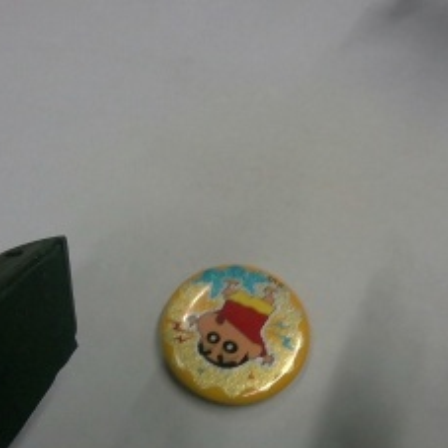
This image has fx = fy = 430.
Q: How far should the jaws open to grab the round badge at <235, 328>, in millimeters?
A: About 44 millimeters across.
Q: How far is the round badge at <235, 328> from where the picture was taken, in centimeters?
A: 12.8 centimeters from the camera.
